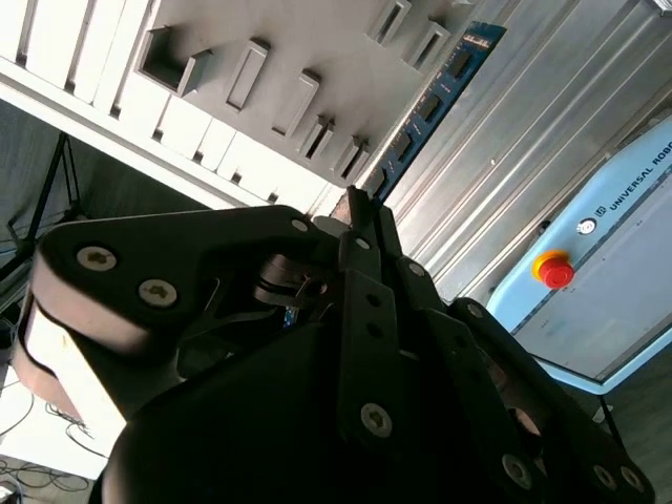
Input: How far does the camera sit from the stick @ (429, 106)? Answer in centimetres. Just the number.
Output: 15.8
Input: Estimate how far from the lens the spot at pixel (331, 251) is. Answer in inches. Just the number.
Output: 4.9
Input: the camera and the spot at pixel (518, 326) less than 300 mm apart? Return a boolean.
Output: false
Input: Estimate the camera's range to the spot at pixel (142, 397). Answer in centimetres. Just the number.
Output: 6.9
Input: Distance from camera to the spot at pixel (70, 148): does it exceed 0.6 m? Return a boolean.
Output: true
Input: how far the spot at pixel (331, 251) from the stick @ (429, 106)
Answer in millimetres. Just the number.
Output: 75
